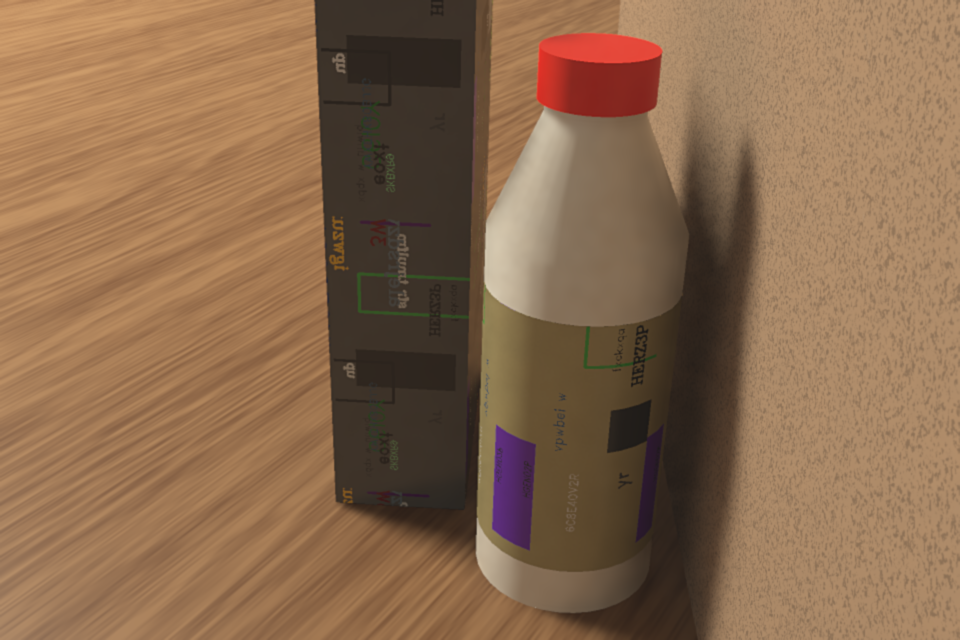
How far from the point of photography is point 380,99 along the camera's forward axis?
0.978ft

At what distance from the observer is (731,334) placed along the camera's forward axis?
0.281 meters

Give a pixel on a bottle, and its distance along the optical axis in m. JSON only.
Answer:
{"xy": [579, 334], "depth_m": 0.277}

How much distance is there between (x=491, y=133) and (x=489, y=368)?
0.432 meters

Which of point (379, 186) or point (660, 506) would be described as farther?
point (660, 506)

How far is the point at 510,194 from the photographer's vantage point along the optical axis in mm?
281

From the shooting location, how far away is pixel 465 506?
362 mm

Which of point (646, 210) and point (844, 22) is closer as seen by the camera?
point (844, 22)

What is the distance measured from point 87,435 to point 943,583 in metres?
0.319

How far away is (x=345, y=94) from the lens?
0.298 metres

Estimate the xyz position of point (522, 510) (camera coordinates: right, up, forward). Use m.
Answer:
(0.012, -0.053, 0.307)

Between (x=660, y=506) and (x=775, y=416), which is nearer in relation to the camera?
(x=775, y=416)

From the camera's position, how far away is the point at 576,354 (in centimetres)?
27.9

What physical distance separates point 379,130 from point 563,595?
0.140 m

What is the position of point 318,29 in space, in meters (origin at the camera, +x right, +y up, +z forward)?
(-0.042, 0.076, 0.291)

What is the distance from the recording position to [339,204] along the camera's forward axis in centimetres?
31.3

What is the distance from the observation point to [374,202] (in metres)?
0.312

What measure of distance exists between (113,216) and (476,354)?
0.273m
